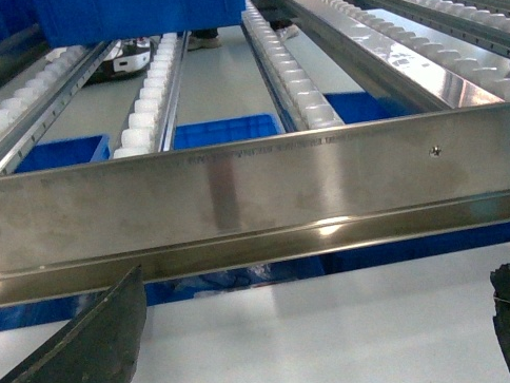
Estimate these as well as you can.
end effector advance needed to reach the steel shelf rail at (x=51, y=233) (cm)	13.4
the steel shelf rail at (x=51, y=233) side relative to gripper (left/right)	left
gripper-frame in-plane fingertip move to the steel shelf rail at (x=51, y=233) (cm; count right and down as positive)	-14.4, 7.8
